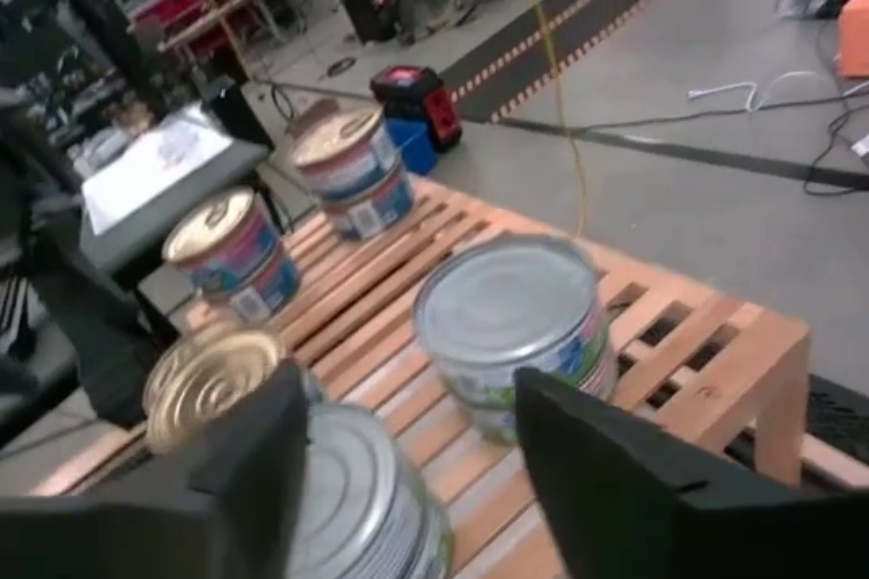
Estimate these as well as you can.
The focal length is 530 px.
Which way is the blue-and-pink labelled can near <364, 214> from the gripper, left or right? Answer in a sentence.
Answer:
With the gripper as reference, the blue-and-pink labelled can near <364, 214> sits to the left.
I'd like the distance from the camera to the blue-and-pink labelled can near <364, 214>. A rough figure will do. Answer in a sentence.
Answer:
From the lens, the blue-and-pink labelled can near <364, 214> is about 44 cm away.
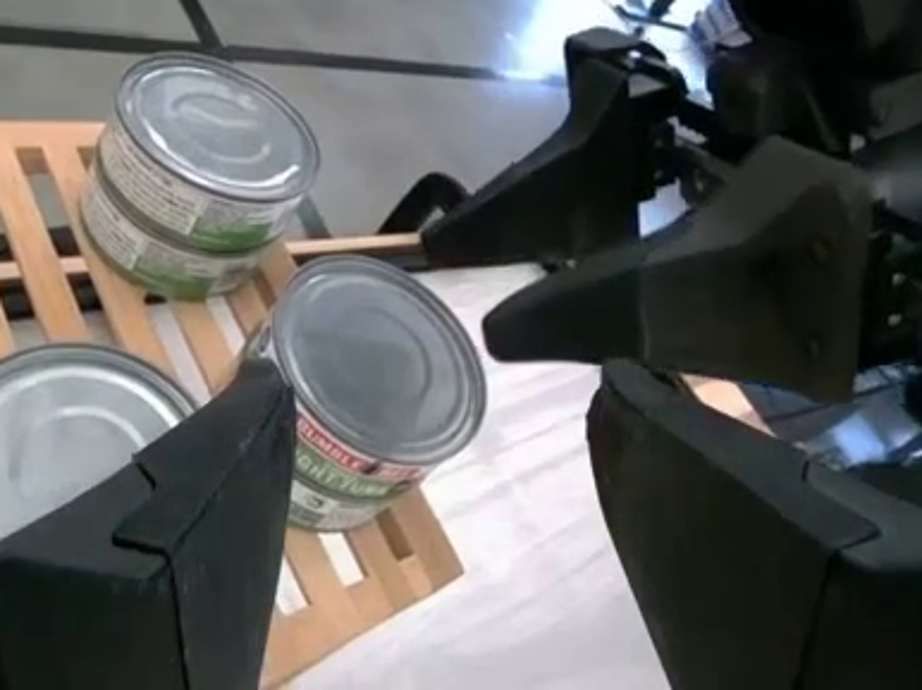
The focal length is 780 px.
Which way is the red-banded can near <364, 340> from the gripper, left or right? Answer in a sentence.
Answer:
With the gripper as reference, the red-banded can near <364, 340> sits to the left.
I'd like the distance from the camera to the red-banded can near <364, 340>. A rough figure will do. Answer in a sentence.
Answer:
From the lens, the red-banded can near <364, 340> is about 28 cm away.
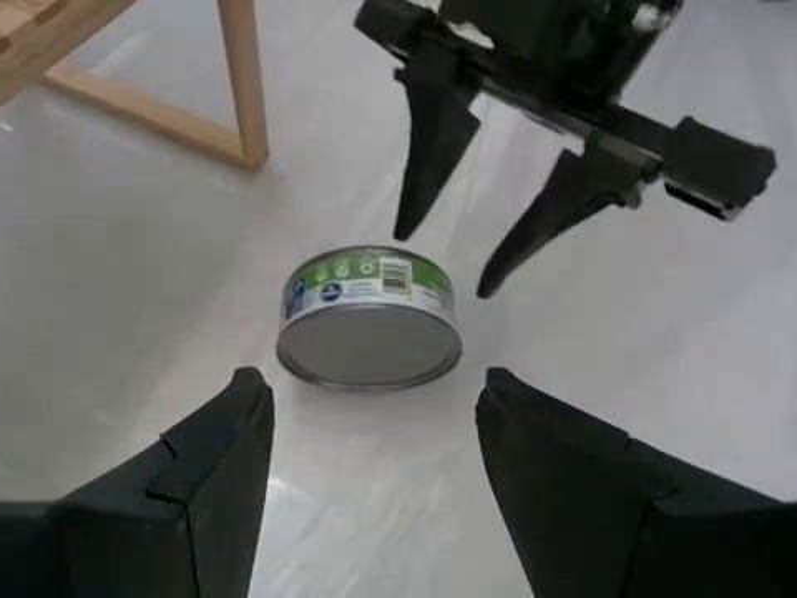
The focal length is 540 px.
I'd like the distance from the camera to the green-labelled tuna tin near <369, 338>. A rough figure will do. Answer in a sentence.
Answer:
From the lens, the green-labelled tuna tin near <369, 338> is about 25 cm away.
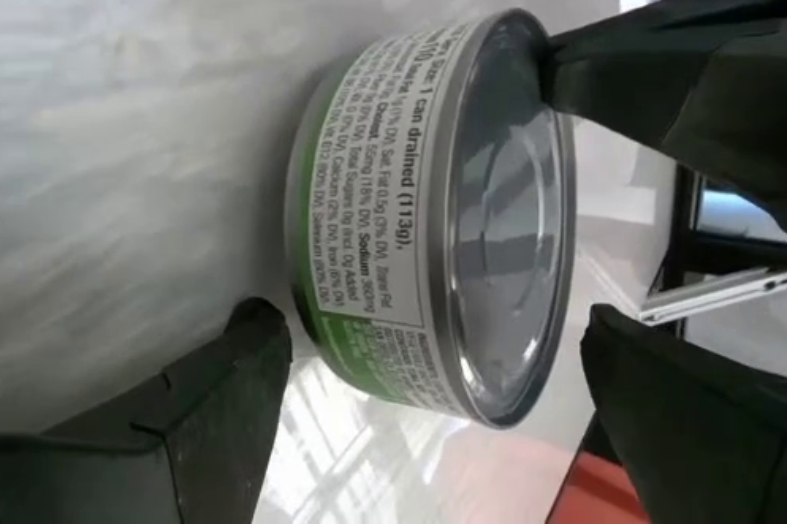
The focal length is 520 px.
I'd like the distance from the camera to the can near <433, 174>. A rough figure will do. Answer in a sentence.
Answer:
From the lens, the can near <433, 174> is about 9 cm away.
